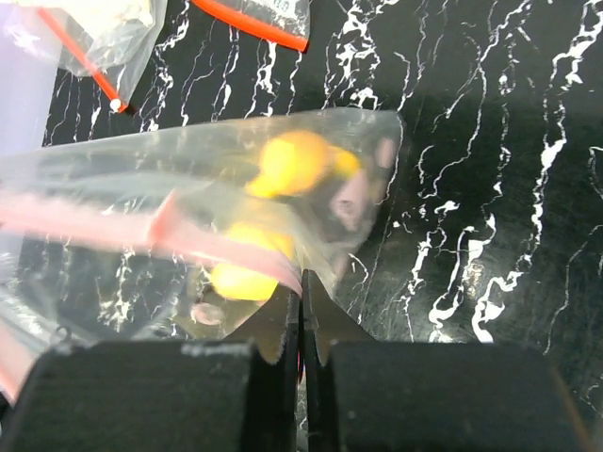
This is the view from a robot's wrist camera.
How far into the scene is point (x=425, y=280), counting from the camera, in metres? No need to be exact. In this image, the depth of point (x=425, y=280) is roughly 0.38 metres.
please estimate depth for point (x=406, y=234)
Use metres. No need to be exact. The z-distance from the camera to point (x=406, y=234) is 0.39 metres.
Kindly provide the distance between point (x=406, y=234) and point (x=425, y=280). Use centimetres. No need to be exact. Point (x=406, y=234) and point (x=425, y=280) sit about 5 centimetres from each other.
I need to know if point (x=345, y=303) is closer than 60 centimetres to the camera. Yes
